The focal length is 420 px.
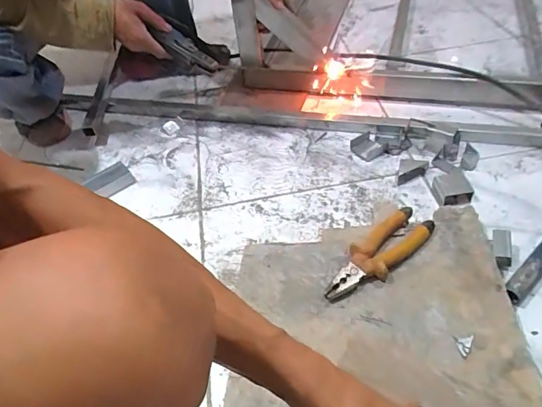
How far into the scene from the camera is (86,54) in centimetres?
101.0

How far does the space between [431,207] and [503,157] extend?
191mm

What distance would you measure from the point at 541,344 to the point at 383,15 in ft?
3.501

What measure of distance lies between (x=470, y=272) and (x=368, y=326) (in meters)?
0.160

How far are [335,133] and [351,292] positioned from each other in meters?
0.369

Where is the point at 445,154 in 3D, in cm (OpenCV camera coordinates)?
(31.8, -9.0, 76.7)

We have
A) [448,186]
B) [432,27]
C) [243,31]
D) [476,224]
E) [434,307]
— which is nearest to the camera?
[434,307]

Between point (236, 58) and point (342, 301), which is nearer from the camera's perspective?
point (342, 301)

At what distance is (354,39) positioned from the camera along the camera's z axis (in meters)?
1.152

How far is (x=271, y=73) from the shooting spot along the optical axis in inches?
35.68

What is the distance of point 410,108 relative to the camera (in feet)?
2.908

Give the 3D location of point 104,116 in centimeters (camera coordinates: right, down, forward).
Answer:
(-37.2, -19.5, 94.3)

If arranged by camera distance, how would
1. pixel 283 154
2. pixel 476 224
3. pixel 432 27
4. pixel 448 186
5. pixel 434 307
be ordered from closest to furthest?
pixel 434 307
pixel 476 224
pixel 448 186
pixel 283 154
pixel 432 27

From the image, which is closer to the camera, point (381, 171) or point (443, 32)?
point (381, 171)

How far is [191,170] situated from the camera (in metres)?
0.811

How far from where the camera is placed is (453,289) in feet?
1.876

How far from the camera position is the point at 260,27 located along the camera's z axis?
33.84 inches

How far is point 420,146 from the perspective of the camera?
79.6 centimetres

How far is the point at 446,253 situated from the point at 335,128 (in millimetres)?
351

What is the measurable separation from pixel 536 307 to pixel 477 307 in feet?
0.280

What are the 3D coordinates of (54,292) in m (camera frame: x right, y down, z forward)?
(-0.096, 0.040, 0.188)

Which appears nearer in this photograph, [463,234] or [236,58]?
[463,234]

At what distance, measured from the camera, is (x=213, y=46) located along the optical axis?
3.373 ft
